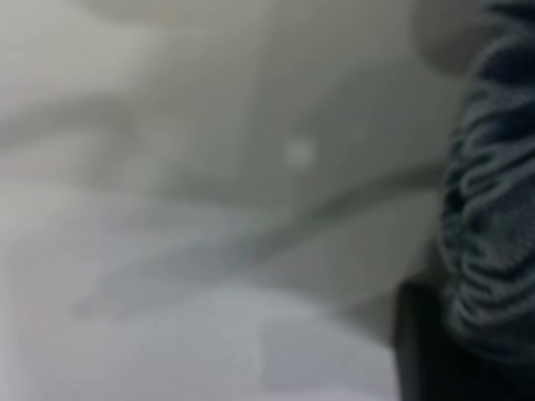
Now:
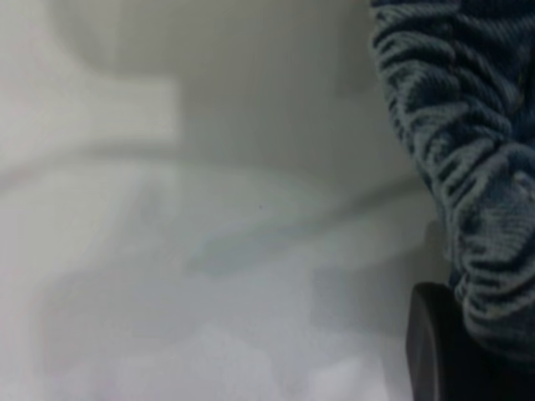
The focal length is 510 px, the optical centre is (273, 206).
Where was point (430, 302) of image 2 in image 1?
on the gripper
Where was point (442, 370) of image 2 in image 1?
on the gripper
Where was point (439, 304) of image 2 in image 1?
on the gripper
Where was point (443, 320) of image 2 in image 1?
on the gripper
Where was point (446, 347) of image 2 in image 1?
on the gripper
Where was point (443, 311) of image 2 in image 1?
on the gripper
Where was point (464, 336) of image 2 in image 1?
on the gripper
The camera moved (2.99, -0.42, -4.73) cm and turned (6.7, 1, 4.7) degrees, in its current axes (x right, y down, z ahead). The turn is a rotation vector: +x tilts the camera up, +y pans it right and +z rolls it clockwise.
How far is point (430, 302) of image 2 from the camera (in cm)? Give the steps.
Match in image 1: it moves with the camera, so can't triangulate
Depth by eye ≈ 11.6 cm
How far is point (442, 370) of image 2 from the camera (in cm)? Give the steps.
Match in image 1: it moves with the camera, so can't triangulate
Depth by eye ≈ 9.0 cm
